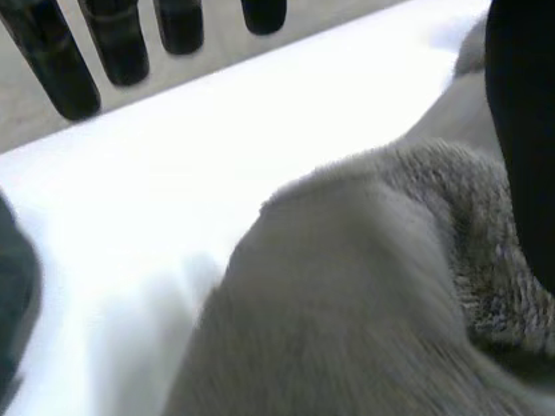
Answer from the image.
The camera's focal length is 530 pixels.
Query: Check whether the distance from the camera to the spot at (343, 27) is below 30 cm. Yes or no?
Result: no
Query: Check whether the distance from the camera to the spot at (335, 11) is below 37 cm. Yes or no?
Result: no
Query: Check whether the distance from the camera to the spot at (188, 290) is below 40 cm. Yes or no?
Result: yes
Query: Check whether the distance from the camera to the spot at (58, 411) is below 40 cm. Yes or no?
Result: yes
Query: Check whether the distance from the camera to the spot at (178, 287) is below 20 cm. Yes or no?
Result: no
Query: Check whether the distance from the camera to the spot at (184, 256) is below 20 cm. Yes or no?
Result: no
